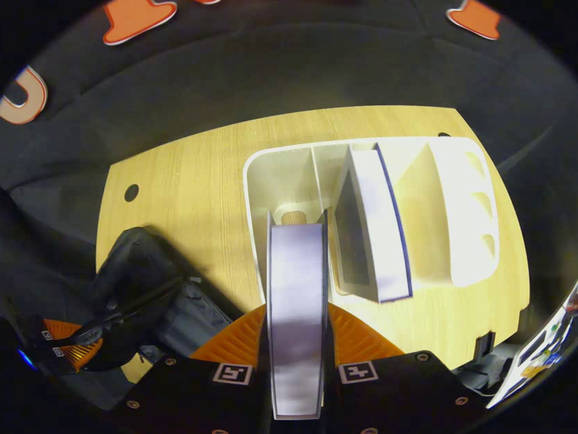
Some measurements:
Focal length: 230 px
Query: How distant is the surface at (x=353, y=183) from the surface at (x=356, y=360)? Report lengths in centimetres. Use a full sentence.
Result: Measured point to point, the surface at (x=356, y=360) and the surface at (x=353, y=183) are 17.7 cm apart.
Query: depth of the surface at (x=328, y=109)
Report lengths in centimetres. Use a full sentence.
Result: The distance from the camera to the surface at (x=328, y=109) is 49.2 cm.
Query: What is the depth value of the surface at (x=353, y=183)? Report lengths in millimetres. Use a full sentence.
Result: The surface at (x=353, y=183) lies at roughly 209 mm from the camera.
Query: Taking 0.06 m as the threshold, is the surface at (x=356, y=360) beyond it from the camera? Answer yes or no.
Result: yes
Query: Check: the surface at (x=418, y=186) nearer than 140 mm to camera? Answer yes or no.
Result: no
